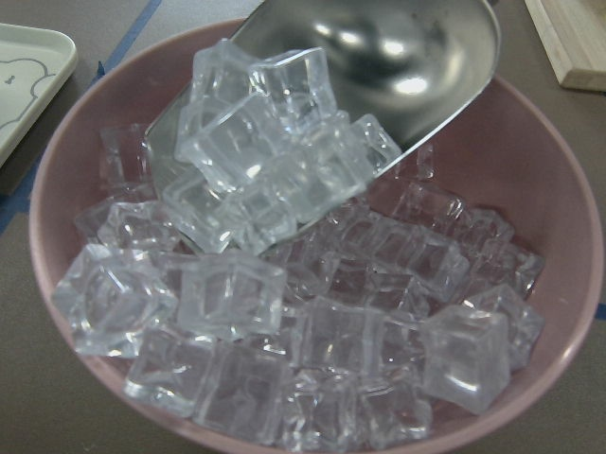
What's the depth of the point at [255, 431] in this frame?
Maybe 12.3 centimetres.
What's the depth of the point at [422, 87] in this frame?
Maybe 18.3 centimetres.
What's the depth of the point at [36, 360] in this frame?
Maybe 21.0 centimetres.
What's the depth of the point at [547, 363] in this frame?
Maybe 14.4 centimetres.
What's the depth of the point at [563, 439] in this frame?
Maybe 20.6 centimetres.
